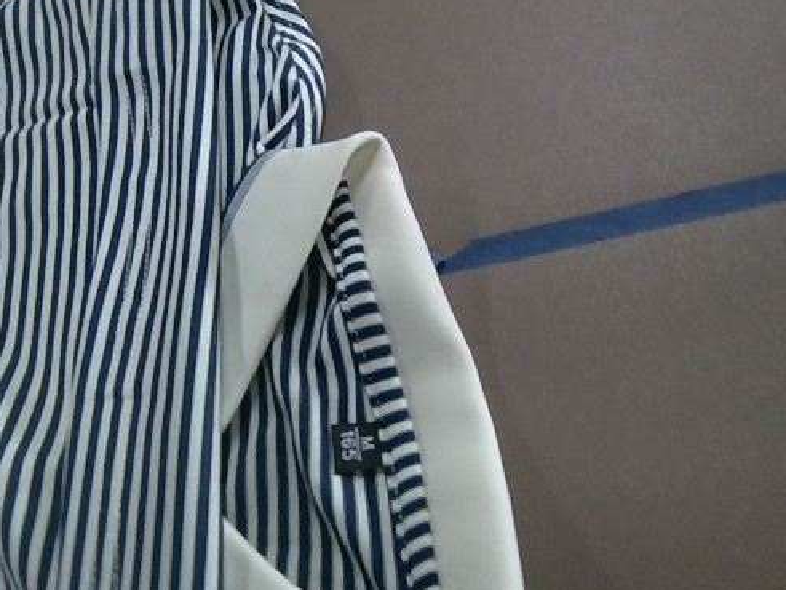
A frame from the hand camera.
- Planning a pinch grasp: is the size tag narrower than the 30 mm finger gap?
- yes
